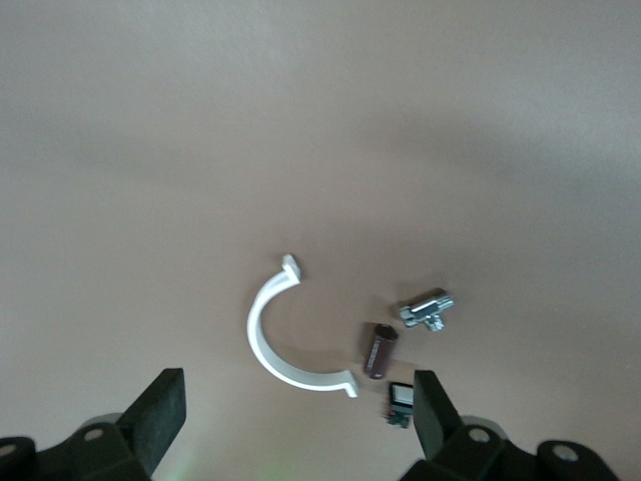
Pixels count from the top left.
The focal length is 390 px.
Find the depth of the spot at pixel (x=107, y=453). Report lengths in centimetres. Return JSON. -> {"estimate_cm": 9.6}
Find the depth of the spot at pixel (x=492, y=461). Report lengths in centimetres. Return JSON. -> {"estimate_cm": 9.5}
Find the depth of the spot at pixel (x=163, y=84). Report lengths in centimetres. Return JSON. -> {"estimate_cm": 37.4}
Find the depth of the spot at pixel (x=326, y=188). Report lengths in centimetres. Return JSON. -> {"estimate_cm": 40.5}
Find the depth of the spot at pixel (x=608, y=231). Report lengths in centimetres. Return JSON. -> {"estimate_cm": 40.3}
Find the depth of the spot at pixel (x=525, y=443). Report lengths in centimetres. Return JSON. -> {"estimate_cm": 52.6}
